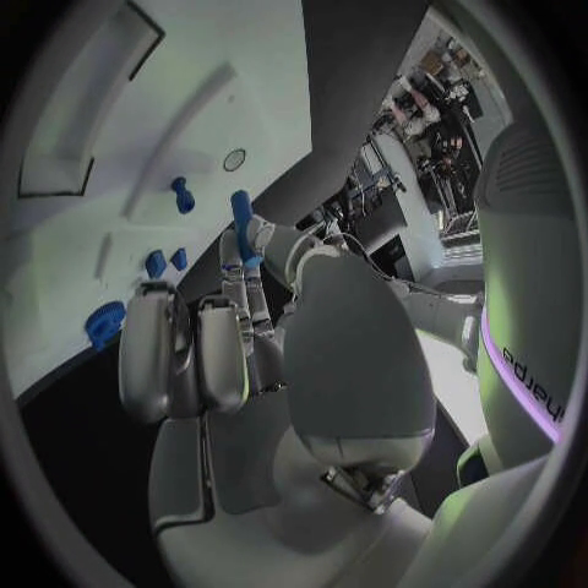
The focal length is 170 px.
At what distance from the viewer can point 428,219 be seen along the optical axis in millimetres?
2125

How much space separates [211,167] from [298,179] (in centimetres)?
19.4

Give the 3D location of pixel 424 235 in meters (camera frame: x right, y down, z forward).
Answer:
(2.277, -0.778, 2.189)

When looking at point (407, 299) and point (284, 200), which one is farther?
point (407, 299)

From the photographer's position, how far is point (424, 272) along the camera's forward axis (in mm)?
2290

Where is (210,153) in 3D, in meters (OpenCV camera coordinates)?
(-0.061, -0.085, 0.099)

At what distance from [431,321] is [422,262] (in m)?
2.744

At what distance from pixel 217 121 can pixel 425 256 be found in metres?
3.239

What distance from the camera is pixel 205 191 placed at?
0.429 ft

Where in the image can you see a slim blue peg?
(244, 223)

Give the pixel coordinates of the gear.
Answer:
[107, 321]

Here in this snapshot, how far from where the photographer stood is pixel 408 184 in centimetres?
206.0

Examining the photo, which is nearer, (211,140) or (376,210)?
(211,140)

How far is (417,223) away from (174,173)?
3.147 meters

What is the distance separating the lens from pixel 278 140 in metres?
0.142

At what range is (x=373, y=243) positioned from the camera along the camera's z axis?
1322 mm

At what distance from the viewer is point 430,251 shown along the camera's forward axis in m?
2.212

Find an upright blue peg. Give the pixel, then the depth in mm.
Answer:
(183, 195), 96 mm

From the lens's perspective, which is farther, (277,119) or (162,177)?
(277,119)

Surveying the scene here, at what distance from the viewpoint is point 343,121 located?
0.176 metres
